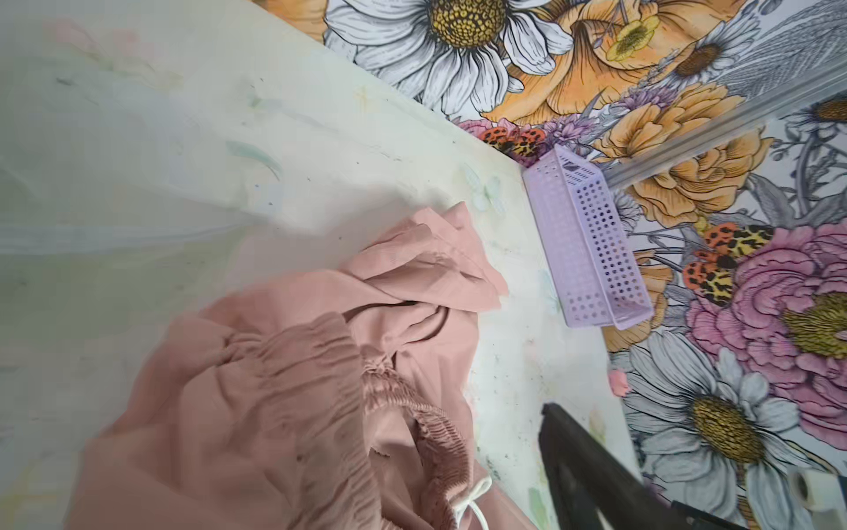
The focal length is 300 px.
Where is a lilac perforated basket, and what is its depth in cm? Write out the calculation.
Location: (601, 289)
Edge pixels: (554, 148), (612, 324)
Span in the image = sqrt((612 - 554)^2 + (324 - 148)^2) = 185 px
True span: about 31.4 cm
Distance from the camera = focal length * true span / span in the image = 300 * 31.4 / 185 = 50.9 cm
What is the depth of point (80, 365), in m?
0.18
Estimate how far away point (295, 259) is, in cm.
28.0
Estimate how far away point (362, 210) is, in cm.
34.6
